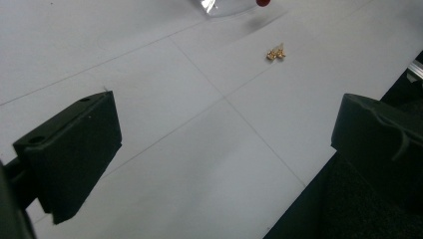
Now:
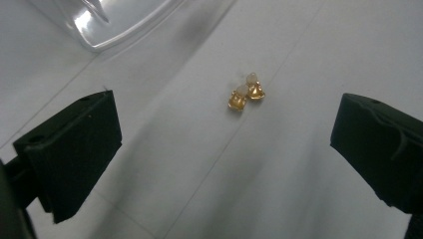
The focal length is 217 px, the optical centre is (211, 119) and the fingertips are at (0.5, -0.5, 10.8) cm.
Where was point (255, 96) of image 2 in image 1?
[281, 55]
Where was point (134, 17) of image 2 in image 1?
[228, 9]
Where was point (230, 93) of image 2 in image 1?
[268, 51]
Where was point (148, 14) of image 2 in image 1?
[234, 10]
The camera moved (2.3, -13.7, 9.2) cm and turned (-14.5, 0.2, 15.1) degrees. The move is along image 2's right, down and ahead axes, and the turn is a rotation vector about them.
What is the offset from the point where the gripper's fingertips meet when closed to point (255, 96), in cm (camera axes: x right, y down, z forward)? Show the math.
Match in image 1: (281, 55)
Lens distortion: small
With the camera's turn undone = (281, 55) rotated by (14.5, -0.2, -15.1) degrees = (260, -29)
Parallax in y = -29 − 96 = -125 px
Pixels from centre = -29 − 119 = -148 px
Depth = (focal length × move down − pixels from centre × move ahead) / parallax = (217 × (-13.7) − (-148) × 9.2) / (-125) = (-2972.9 − (-1361.6)) / (-125) = -1611.3 / (-125) = 12.9 cm
Right of the camera = (x − centre x) × depth / focal length = (255 − 211) × 12.9 / 217 = 2.6 cm
Down from the camera = (y − centre y) × depth / focal length = (96 − 119) × 12.9 / 217 = -1.4 cm
Offset = (right, down, depth) − fingertips = (2.6, -1.4, 12.9) − (0.5, -0.5, 10.8) = (2.1, -0.9, 2.1) cm
Between the fingers? no
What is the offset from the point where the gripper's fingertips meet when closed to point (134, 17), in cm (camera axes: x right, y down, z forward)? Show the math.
Match in image 1: (228, 9)
Lens distortion: small
With the camera's turn undone = (228, 9) rotated by (14.5, -0.2, -15.1) degrees = (187, -72)
Parallax in y = -72 − 17 = -89 px
Pixels from centre = -72 − 119 = -191 px
Depth = (focal length × move down − pixels from centre × move ahead) / parallax = (217 × (-13.7) − (-191) × 9.2) / (-89) = (-2972.9 − (-1757.2)) / (-89) = -1215.7 / (-89) = 13.7 cm
Right of the camera = (x − centre x) × depth / focal length = (134 − 211) × 13.7 / 217 = -4.9 cm
Down from the camera = (y − centre y) × depth / focal length = (17 − 119) × 13.7 / 217 = -6.4 cm
Offset = (right, down, depth) − fingertips = (-4.9, -6.4, 13.7) − (0.5, -0.5, 10.8) = (-5.4, -5.9, 2.9) cm
Between the fingers? no
